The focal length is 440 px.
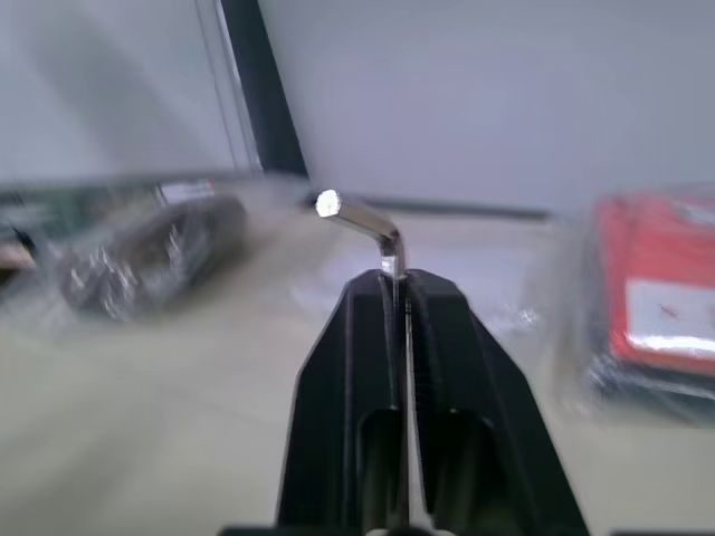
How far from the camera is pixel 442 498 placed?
0.066 meters

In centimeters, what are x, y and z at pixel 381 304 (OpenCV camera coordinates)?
(0.5, 0.7, 7.9)

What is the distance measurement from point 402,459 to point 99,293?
1.456 ft

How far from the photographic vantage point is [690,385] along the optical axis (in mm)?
243

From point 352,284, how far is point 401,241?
1.5cm

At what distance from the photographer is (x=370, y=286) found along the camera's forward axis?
8.6cm

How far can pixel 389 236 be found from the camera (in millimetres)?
91

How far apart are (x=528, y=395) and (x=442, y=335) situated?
15mm

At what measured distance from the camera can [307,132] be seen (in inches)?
30.20

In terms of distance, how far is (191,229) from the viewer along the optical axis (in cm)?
45.4

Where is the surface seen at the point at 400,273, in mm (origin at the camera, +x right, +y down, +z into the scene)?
(10, 1, 92)

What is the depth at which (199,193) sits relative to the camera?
0.516 metres

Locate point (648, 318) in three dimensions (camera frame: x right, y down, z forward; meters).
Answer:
(0.162, 0.028, 0.238)

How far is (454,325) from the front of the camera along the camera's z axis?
72 millimetres

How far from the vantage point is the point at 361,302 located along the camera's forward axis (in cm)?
8.0

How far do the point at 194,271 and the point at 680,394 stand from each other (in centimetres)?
39.6
